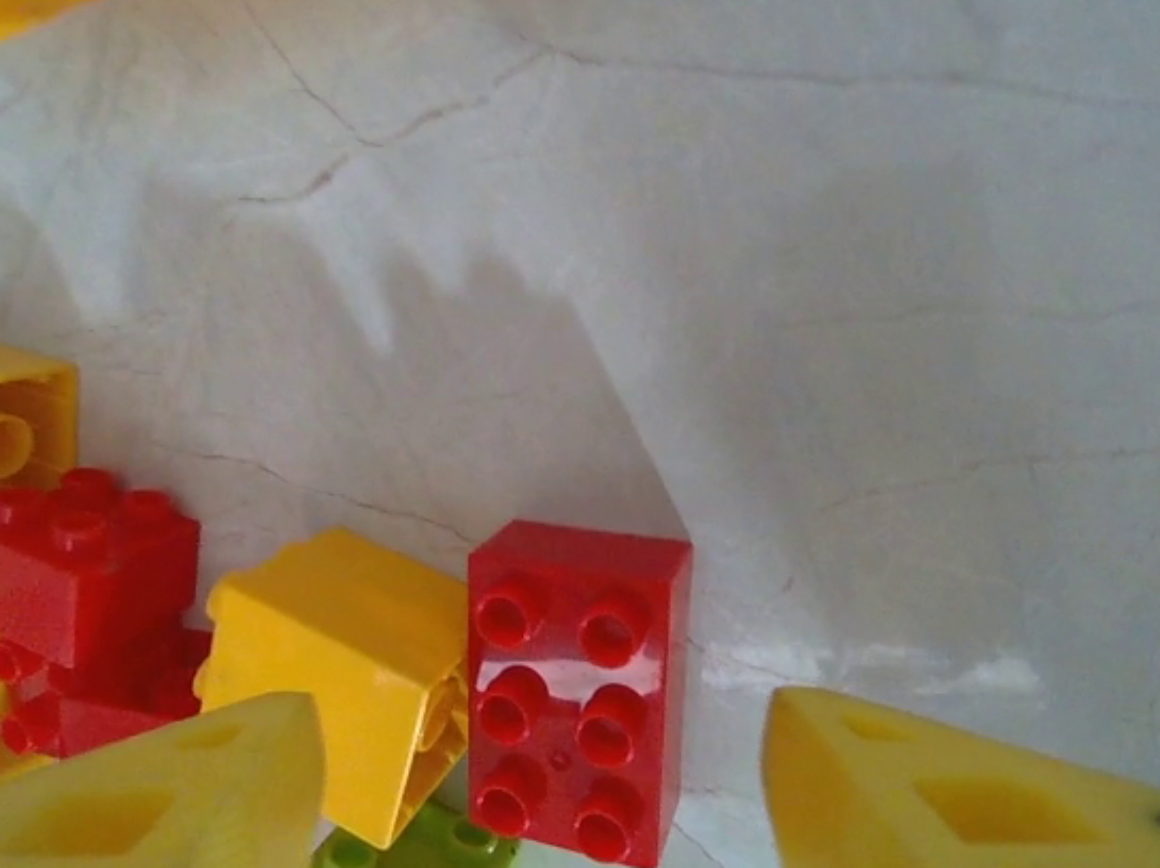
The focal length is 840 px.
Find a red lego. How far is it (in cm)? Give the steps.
Position in the image: (575, 607)
Endpoints: (565, 847), (582, 531)
Size in pixels = sqrt((582 - 565)^2 + (847 - 531)^2) = 316 px
Real size ≈ 5.0 cm
Depth = focal length * real size / size in pixels = 840 * 5.0 / 316 = 13.3 cm
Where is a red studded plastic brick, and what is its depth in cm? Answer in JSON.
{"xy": [79, 569], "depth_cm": 14.7}
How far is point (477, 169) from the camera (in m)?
0.137
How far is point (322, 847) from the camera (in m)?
0.144
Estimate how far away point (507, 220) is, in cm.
13.7
